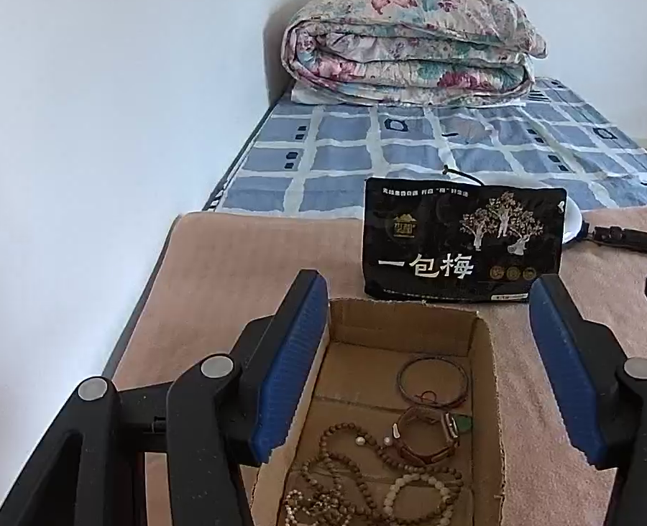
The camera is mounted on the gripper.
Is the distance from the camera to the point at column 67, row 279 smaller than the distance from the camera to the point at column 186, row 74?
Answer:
Yes.
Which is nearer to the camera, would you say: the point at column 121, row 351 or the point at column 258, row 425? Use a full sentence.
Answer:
Comparing how far the point at column 121, row 351 and the point at column 258, row 425 are from the camera, the nearer is the point at column 258, row 425.
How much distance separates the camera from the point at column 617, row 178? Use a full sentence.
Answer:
The depth of the point at column 617, row 178 is 76.8 centimetres.
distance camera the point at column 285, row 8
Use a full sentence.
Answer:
From the lens, the point at column 285, row 8 is about 123.0 centimetres away.
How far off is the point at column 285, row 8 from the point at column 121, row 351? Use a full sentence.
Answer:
As the crow flies, the point at column 121, row 351 to the point at column 285, row 8 is 116.5 centimetres.
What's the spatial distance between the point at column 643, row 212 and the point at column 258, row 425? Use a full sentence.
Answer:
The 3D distance between the point at column 643, row 212 and the point at column 258, row 425 comes to 80.1 centimetres.
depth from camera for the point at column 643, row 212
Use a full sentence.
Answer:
The estimated depth of the point at column 643, row 212 from the camera is 63.4 centimetres.
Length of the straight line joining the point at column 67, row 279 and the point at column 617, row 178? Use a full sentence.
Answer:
The estimated distance from the point at column 617, row 178 to the point at column 67, row 279 is 96.7 centimetres.
